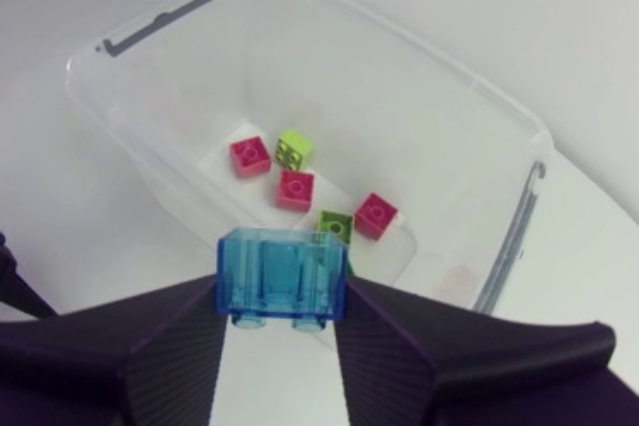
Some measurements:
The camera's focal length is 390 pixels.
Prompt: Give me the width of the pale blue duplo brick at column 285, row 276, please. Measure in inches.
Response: 0.9 in

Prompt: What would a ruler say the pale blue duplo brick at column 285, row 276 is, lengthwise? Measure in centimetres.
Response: 3.2 cm

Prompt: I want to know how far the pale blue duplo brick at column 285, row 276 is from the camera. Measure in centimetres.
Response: 9.4 cm

